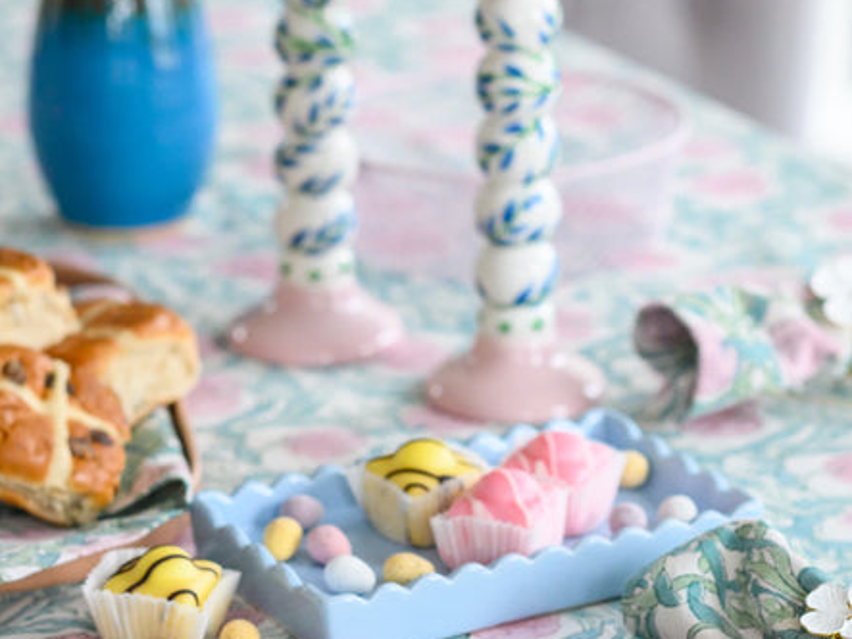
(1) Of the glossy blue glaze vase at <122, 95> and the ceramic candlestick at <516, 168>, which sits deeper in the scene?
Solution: The glossy blue glaze vase
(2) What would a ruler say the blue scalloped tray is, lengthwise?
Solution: 0.197 m
